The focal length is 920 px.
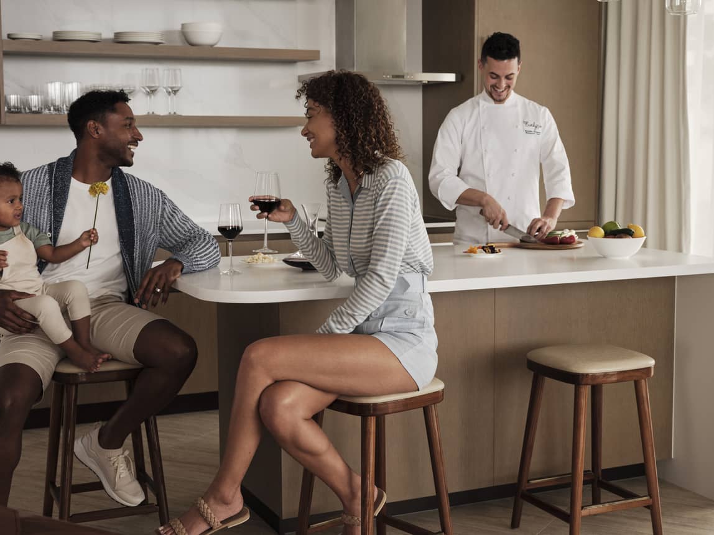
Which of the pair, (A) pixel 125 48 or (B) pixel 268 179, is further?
(A) pixel 125 48

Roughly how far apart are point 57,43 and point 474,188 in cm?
210

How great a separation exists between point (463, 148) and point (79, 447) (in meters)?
2.02

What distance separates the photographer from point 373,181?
2.43 m

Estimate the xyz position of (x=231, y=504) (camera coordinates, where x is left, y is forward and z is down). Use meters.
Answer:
(0.32, 2.36, 0.61)

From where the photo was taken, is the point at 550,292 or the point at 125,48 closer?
the point at 550,292

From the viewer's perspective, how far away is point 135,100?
4.73 m

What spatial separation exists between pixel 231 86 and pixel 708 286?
279 centimetres

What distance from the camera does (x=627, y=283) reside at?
3231 millimetres

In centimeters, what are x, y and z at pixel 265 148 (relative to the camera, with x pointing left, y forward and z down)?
(50, 507, -66)

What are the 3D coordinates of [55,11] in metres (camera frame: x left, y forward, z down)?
(1.51, 4.60, -1.28)

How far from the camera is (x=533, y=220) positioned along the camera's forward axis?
11.1ft

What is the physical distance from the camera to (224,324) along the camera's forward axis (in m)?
3.12

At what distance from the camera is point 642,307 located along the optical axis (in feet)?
10.7

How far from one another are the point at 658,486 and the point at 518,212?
53.9 inches

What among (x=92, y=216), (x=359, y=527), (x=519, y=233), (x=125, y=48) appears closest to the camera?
(x=359, y=527)

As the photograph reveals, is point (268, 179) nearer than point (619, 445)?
Yes

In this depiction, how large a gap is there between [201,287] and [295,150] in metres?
2.70

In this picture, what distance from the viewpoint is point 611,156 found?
506 cm

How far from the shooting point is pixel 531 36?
16.1ft

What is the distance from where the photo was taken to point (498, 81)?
12.4 feet

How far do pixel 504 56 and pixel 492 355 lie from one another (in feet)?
4.31

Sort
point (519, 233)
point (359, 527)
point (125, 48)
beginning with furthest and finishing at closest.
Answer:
point (125, 48) > point (519, 233) > point (359, 527)
